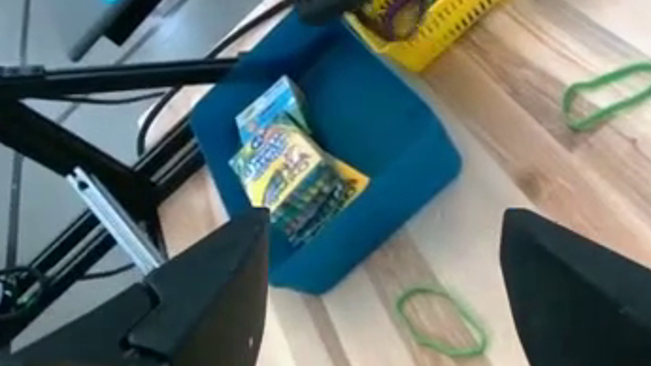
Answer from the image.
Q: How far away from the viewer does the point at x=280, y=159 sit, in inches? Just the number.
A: 20.3
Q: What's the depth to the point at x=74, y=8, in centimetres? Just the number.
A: 99.9
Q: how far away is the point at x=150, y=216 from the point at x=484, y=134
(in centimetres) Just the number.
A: 39.8
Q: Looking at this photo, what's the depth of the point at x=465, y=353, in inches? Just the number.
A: 16.3
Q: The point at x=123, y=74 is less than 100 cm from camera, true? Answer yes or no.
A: yes
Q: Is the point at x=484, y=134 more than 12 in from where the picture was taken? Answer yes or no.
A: yes
